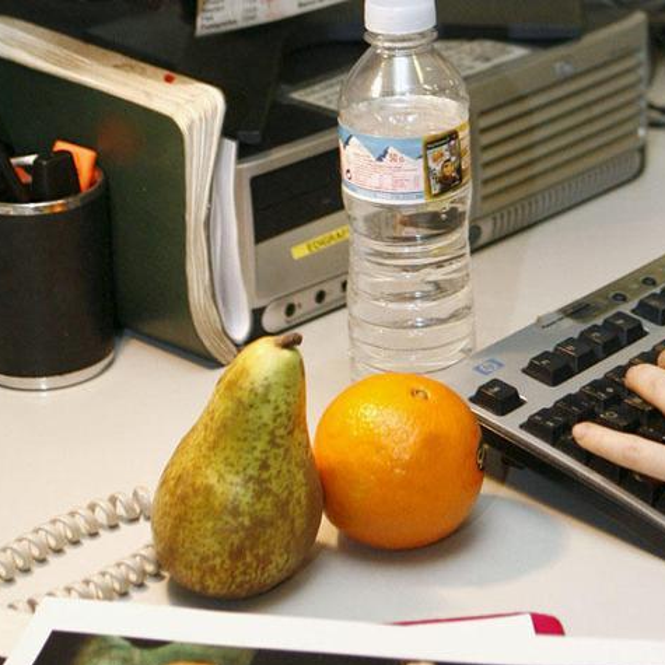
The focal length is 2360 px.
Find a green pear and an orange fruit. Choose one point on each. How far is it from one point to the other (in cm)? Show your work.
Green pear: at (241, 482), depth ≈ 106.9 cm
Orange fruit: at (398, 461), depth ≈ 110.6 cm
Gap across the image ≈ 6.8 cm
Depth gap = 110.6 − 106.9 = 3.7 cm
Straight-line distance = √(gap across the image² + depth gap²) = √(6.8² + 3.7²) = 7.7 cm
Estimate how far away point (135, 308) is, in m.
1.31
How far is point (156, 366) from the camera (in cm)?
129.6
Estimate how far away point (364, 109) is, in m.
1.32
